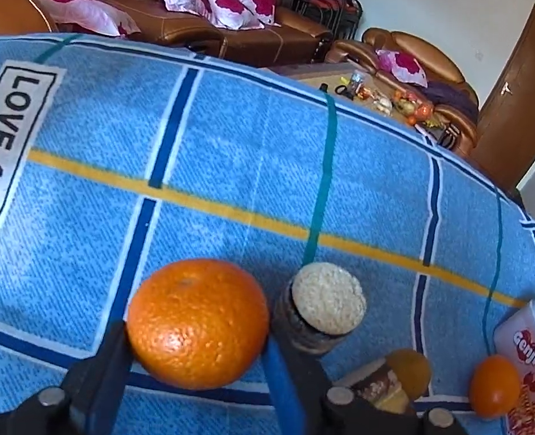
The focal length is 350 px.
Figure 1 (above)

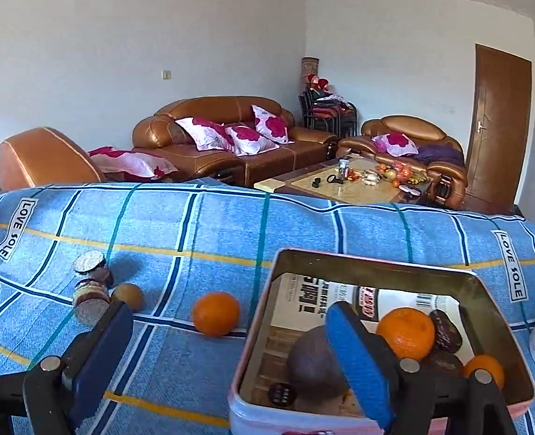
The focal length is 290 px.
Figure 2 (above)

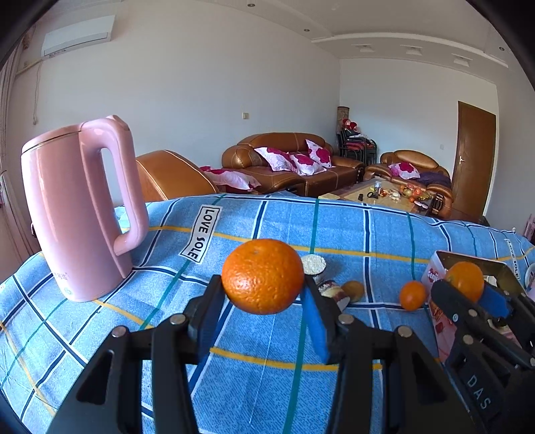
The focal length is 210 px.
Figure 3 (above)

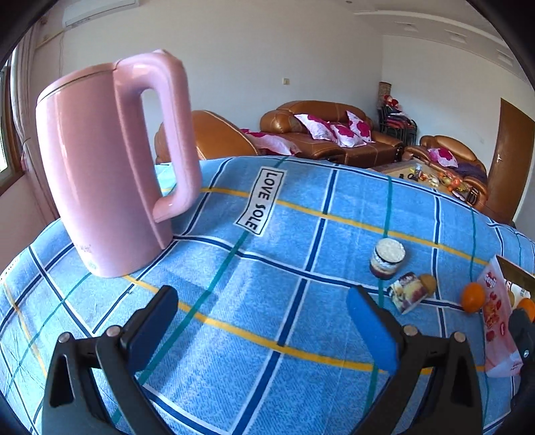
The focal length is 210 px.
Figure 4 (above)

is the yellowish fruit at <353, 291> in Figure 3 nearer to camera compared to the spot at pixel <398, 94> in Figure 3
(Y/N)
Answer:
Y.
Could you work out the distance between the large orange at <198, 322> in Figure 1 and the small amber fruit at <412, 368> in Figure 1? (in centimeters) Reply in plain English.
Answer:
Straight-line distance, the large orange at <198, 322> in Figure 1 to the small amber fruit at <412, 368> in Figure 1: 10.3 cm.
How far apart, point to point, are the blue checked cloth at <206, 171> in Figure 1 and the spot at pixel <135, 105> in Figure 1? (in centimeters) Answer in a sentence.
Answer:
Measured point to point, the blue checked cloth at <206, 171> in Figure 1 and the spot at pixel <135, 105> in Figure 1 are 4.5 cm apart.
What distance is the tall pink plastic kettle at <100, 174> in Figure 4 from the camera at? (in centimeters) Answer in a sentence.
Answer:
Seen from the camera, the tall pink plastic kettle at <100, 174> in Figure 4 lies at a depth of 13.4 cm.
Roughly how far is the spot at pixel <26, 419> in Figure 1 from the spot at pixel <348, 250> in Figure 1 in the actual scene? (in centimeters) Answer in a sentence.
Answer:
The real-world distance between the spot at pixel <26, 419> in Figure 1 and the spot at pixel <348, 250> in Figure 1 is approximately 15.5 cm.
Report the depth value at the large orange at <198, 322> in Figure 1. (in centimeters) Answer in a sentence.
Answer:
The distance from the camera to the large orange at <198, 322> in Figure 1 is 9.5 cm.
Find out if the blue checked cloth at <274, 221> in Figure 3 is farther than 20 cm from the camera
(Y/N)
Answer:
Y.
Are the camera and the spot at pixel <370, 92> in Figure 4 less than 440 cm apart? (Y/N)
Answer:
Y.
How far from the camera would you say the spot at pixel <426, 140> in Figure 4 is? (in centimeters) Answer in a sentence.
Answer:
Measured from the camera, the spot at pixel <426, 140> in Figure 4 is 239.3 cm away.
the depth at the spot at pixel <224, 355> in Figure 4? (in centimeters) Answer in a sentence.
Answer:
Seen from the camera, the spot at pixel <224, 355> in Figure 4 lies at a depth of 12.6 cm.
